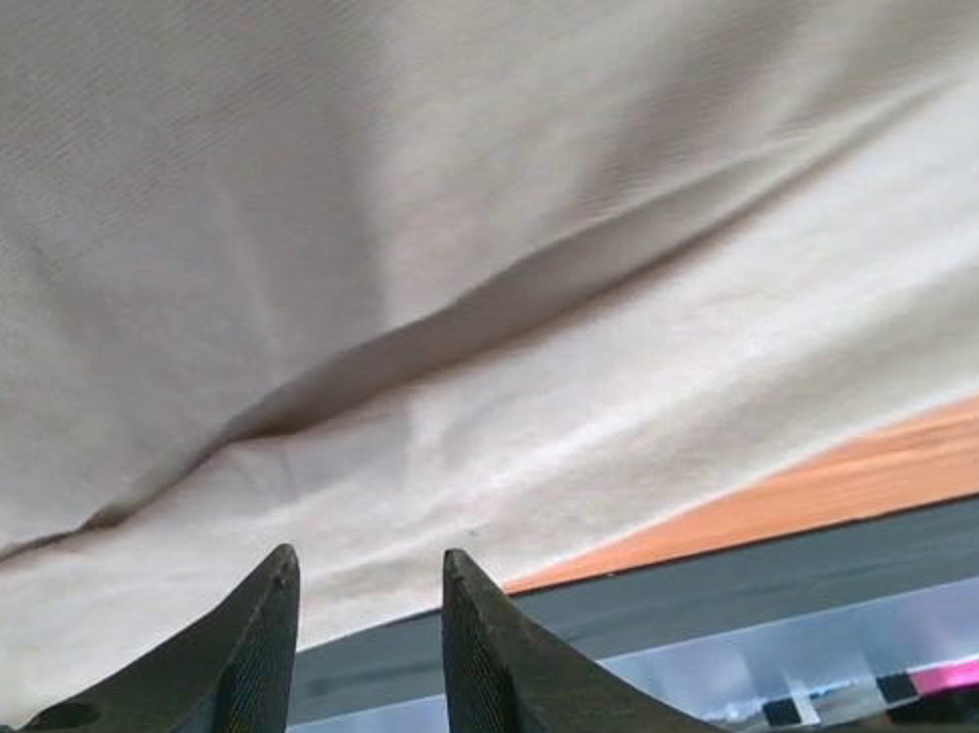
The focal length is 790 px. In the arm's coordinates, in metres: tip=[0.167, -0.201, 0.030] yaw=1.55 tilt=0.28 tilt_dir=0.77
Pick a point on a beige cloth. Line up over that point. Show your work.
Beige cloth: pixel (381, 268)
Spot straight below the gripper: (353, 493)
Offset right in the image: about 0.006 m
Offset up in the image: about 0.061 m
Image right, in the arm's axes = (cos(yaw), sin(yaw)) = (cos(1.55), sin(1.55)) = (0.021, 1.000)
Image up, in the arm's axes = (-sin(yaw), cos(yaw)) = (-1.000, 0.021)
Move = offset right * image right + offset up * image up = 0.006 * (0.021, 1.000) + 0.061 * (-1.000, 0.021) = (-0.061, 0.007) m
Goal = tip + move = (0.167, -0.201) + (-0.061, 0.007) = (0.106, -0.194) m
Length of the move = sqrt((-0.061)^2 + 0.007^2) = 0.061 m
Lined up before moving (within 0.02 m)? 0.061 >= 0.02, so no
